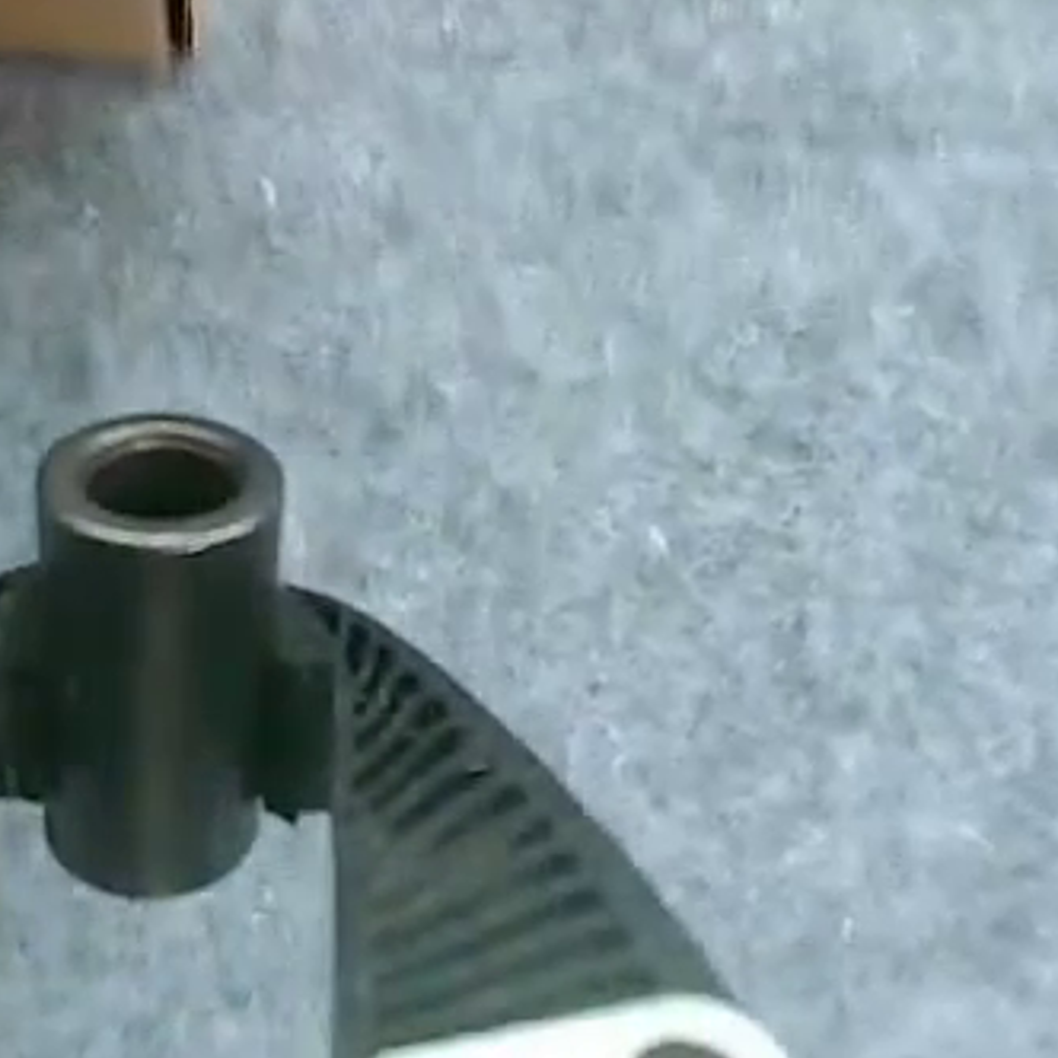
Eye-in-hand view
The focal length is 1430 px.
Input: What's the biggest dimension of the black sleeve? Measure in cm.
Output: 3.8
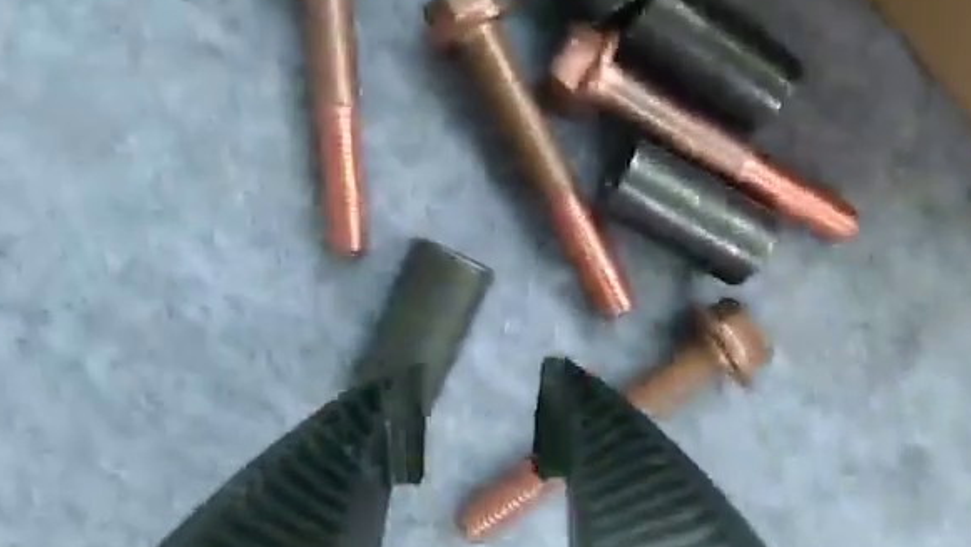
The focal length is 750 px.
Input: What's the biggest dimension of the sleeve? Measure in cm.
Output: 3.8
